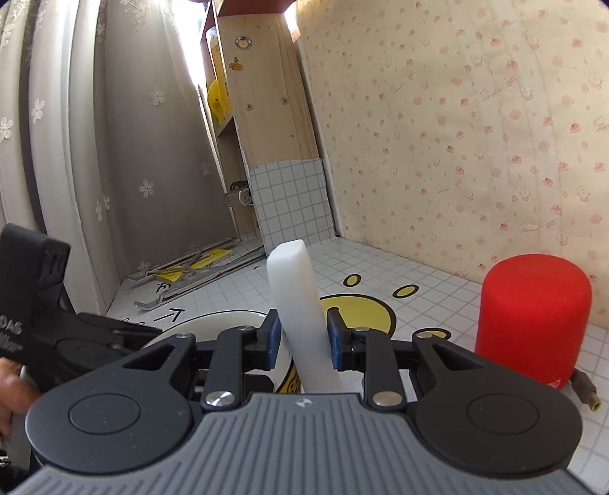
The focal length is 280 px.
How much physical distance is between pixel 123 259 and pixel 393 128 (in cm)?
60.4

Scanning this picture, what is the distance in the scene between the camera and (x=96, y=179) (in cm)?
42.0

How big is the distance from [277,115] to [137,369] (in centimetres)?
45.5

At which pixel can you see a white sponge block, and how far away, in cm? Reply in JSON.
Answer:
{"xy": [295, 293], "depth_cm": 11.1}

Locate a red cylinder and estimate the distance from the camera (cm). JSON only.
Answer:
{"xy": [532, 320], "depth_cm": 10.5}

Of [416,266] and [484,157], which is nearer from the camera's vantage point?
[484,157]

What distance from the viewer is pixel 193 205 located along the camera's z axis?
0.601 meters

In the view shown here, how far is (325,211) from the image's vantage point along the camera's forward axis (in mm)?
512

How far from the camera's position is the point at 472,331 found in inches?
8.27

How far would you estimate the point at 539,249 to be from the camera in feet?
0.636

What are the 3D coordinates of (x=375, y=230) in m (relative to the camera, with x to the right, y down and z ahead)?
(0.107, -0.029, 0.429)

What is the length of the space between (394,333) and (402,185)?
0.191 metres

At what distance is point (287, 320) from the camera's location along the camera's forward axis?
0.363 feet

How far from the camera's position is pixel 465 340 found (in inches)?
7.97

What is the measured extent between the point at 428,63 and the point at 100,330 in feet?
1.236

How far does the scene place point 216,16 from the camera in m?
0.353

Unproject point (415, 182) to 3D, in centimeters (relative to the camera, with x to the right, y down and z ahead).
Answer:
(13.2, -8.0, 32.2)

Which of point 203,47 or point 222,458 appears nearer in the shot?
point 222,458

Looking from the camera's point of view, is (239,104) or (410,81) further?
(239,104)
